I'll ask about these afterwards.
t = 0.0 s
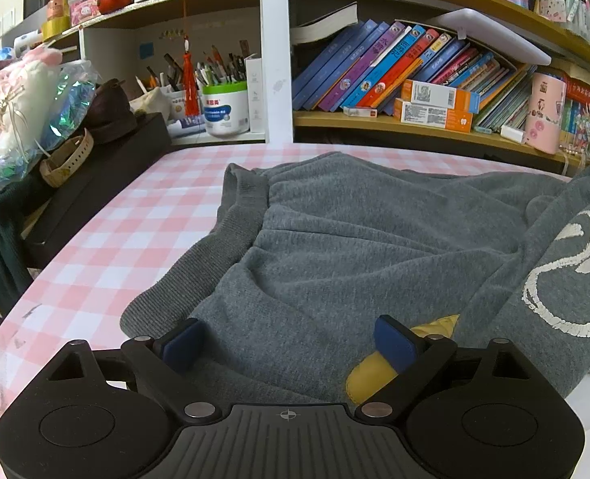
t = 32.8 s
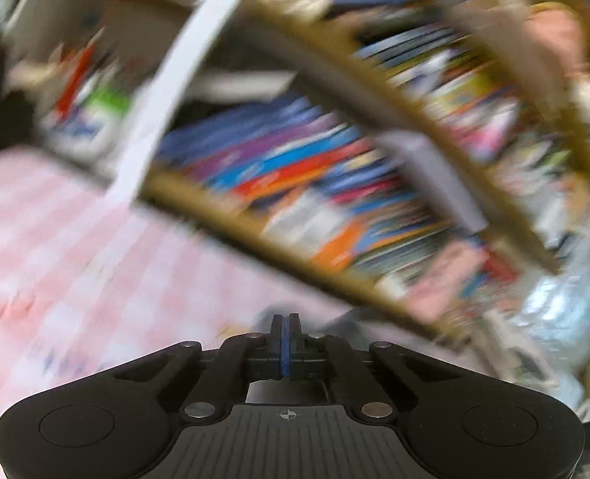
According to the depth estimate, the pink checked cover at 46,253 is 0.200 m from the camera.
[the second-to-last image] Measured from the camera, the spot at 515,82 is 0.443 m away.
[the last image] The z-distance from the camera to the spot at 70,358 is 0.146 m.
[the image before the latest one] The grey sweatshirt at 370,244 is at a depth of 0.186 m.
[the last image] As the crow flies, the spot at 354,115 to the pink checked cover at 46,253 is 0.492 m.
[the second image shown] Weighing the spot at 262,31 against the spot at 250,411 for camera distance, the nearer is the spot at 250,411.
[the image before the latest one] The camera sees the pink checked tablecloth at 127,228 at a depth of 0.264 m.
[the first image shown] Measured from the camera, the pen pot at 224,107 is 0.500 m away.
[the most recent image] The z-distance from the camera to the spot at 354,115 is 0.491 m.
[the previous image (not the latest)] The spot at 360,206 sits 0.227 m from the camera.
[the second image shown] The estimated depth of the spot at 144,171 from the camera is 0.348 m.
